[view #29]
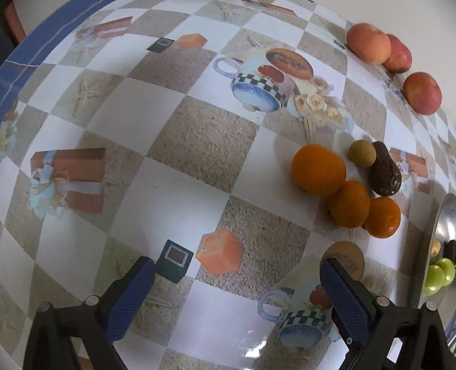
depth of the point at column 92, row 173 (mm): 124
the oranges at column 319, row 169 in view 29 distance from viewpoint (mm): 115
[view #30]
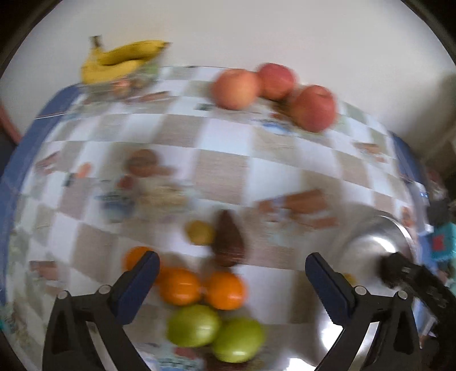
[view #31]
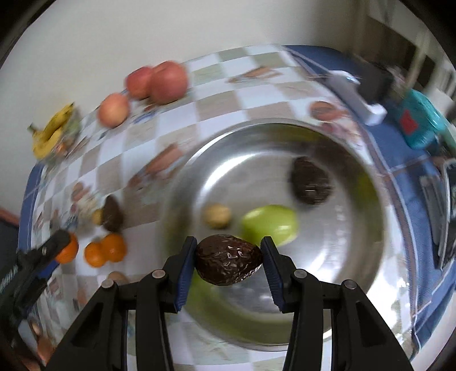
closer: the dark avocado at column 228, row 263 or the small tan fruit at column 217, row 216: dark avocado
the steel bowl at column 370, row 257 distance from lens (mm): 122
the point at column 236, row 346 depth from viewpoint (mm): 133
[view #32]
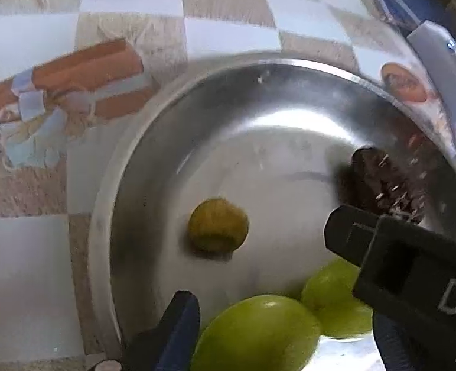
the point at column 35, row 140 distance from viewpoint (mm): 158
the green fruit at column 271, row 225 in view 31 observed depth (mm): 137
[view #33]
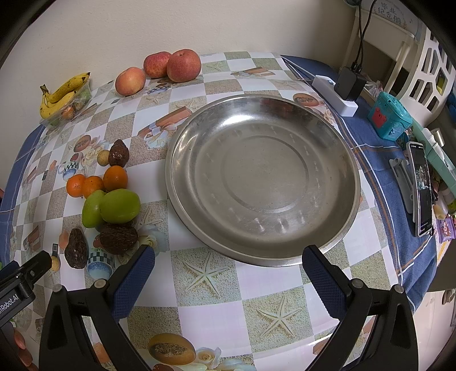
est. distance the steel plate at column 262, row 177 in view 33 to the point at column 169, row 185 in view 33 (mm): 109
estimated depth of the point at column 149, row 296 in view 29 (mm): 110
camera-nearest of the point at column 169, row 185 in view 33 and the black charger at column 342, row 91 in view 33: point at column 169, row 185 in view 33
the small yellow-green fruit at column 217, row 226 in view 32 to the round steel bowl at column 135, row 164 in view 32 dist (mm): 42
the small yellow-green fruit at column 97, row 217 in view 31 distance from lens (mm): 193
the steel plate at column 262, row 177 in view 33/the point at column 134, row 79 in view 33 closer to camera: steel plate at column 262, row 177 in view 33
